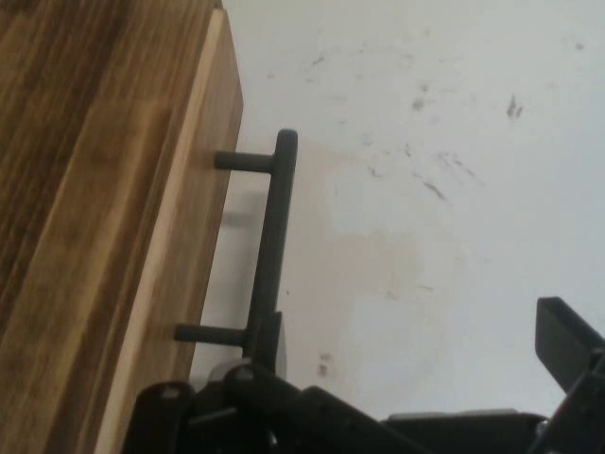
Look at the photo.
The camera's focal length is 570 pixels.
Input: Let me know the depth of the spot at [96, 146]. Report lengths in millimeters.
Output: Approx. 317 mm
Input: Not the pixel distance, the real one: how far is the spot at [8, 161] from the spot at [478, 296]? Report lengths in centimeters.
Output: Approx. 31.2 cm
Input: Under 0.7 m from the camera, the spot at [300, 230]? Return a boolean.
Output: True
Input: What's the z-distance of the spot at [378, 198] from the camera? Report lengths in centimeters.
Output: Approx. 45.5 cm
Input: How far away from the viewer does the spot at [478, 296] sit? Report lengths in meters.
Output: Approx. 0.408 m
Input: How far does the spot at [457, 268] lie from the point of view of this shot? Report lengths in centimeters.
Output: Approx. 42.0 cm
